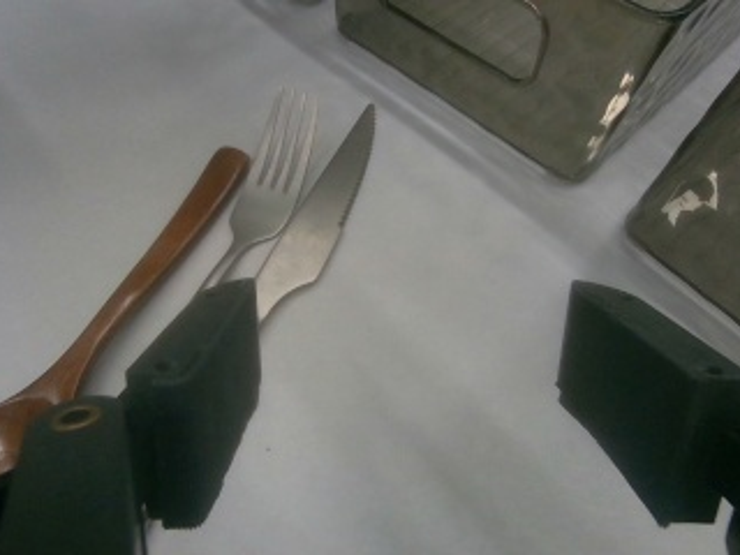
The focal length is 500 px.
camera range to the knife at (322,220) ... 201 millimeters
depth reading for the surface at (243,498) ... 151 millimeters
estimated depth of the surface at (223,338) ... 79 millimeters
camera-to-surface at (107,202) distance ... 205 millimeters
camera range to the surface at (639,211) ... 188 millimeters
